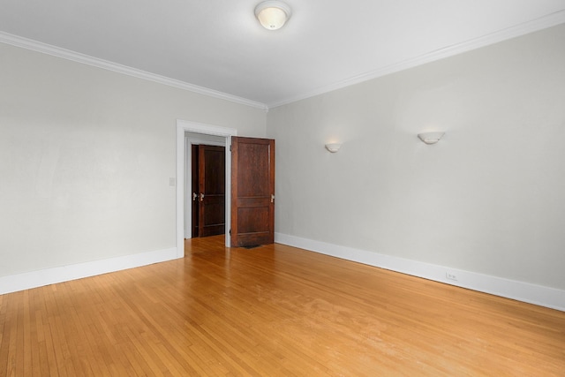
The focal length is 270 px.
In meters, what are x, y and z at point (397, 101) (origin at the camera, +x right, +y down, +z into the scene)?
(1.67, -1.26, 3.90)

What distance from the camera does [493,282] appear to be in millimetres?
3107

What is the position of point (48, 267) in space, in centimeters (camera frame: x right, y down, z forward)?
(-292, 99, 336)

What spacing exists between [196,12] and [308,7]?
1.09m

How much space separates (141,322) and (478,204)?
3859 mm

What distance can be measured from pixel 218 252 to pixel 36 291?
2506 mm

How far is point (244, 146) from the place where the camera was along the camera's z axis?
5336 mm

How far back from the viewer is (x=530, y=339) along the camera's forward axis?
222 cm

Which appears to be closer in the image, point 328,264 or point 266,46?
point 266,46

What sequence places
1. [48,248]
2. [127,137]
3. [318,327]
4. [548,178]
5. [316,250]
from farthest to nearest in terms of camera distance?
[316,250], [127,137], [48,248], [548,178], [318,327]

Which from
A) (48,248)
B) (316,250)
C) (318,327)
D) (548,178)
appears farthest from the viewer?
(316,250)

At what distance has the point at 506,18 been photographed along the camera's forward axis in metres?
2.74

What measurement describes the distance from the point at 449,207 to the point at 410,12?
2.30m

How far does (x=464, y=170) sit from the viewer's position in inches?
130

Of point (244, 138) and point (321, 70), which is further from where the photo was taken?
point (244, 138)

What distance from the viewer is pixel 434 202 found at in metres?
3.57

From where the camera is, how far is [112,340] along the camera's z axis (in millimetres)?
2170

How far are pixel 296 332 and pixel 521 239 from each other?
2.68m

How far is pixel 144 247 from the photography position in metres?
4.20

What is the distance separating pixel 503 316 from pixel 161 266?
4273 millimetres

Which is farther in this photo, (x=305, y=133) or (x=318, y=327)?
(x=305, y=133)

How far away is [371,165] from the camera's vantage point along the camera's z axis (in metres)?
4.24

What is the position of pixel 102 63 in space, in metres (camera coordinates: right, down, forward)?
(-2.49, -1.74, 3.72)
